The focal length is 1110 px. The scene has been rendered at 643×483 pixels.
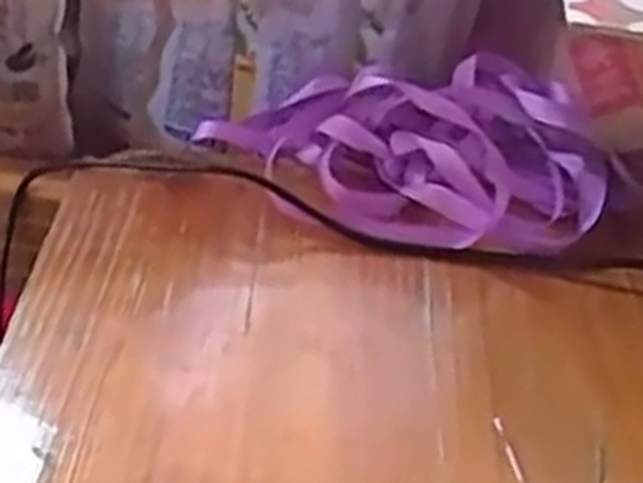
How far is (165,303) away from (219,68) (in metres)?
0.175

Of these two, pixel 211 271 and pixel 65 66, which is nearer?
pixel 211 271

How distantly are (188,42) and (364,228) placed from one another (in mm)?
141

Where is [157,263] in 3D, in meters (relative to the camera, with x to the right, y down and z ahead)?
(-0.060, 0.008, 0.407)

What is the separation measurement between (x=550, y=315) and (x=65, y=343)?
0.562 ft

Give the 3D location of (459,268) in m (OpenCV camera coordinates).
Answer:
(0.053, 0.010, 0.422)

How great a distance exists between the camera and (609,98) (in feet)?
1.698

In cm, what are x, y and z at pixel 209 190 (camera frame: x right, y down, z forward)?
(-4.6, -2.1, 45.2)

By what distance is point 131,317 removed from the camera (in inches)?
15.06

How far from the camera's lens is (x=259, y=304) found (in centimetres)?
38.4

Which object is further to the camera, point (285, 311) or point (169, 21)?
point (169, 21)

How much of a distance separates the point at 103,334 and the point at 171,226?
0.224 ft

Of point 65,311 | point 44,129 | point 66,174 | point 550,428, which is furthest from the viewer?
point 44,129

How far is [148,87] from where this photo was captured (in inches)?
21.44

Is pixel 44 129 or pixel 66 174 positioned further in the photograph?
pixel 44 129

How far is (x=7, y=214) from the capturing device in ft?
1.656

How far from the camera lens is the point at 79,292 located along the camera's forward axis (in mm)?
394

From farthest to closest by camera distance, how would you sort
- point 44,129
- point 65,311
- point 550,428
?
1. point 44,129
2. point 65,311
3. point 550,428

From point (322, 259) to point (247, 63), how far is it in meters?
0.146

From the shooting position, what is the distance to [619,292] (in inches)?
16.36

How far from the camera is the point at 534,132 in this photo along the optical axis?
1.577 feet

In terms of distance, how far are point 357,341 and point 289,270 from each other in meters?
0.047

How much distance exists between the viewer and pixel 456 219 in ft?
1.432
